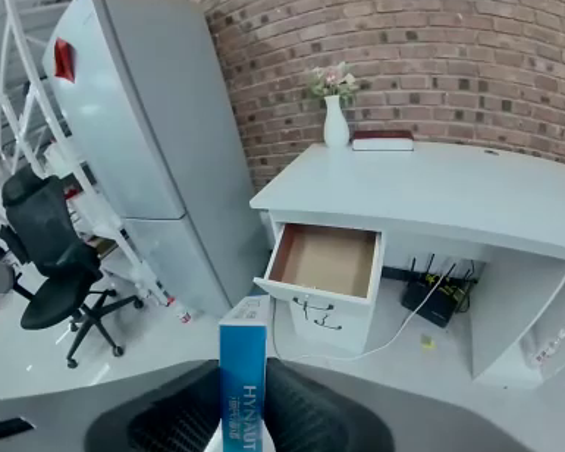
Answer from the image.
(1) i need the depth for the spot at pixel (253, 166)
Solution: 134.3 cm
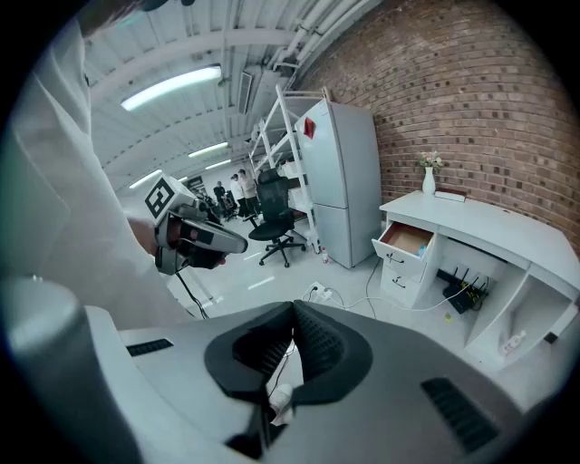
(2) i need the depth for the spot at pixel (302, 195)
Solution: 186.5 cm
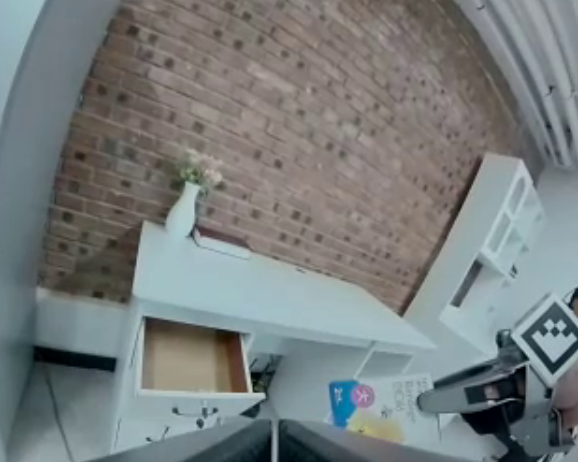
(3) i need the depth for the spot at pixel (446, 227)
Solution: 212.6 cm
